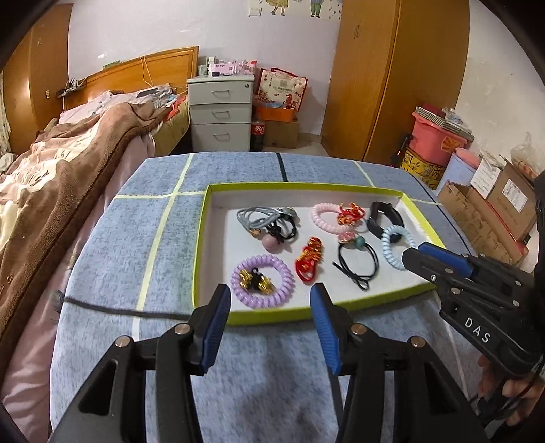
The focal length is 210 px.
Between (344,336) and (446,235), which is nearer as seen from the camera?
(344,336)

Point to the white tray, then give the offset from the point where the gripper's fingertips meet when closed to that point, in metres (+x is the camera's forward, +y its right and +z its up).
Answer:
(218, 239), offset (0.083, -0.053, 0.031)

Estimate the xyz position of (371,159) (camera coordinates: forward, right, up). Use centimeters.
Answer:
(100.6, 56.5, 41.5)

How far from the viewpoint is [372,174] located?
0.350 m

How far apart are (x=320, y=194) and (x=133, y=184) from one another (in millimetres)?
275

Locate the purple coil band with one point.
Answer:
(262, 281)

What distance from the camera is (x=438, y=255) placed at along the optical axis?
13.8cm

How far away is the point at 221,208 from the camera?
24.6cm

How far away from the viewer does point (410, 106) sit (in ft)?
2.419

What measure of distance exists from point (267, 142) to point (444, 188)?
127.5 cm

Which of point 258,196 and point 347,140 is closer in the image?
point 258,196

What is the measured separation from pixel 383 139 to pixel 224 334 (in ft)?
3.768

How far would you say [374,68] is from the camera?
71.5 centimetres

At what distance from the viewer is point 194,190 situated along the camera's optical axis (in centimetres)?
26.7

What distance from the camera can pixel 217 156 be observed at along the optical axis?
0.335 m

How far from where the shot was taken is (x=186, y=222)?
0.744ft

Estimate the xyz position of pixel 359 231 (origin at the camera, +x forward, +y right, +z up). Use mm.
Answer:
(241, 111, 4)

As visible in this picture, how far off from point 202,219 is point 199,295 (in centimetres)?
7.4

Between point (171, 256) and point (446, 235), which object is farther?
point (446, 235)
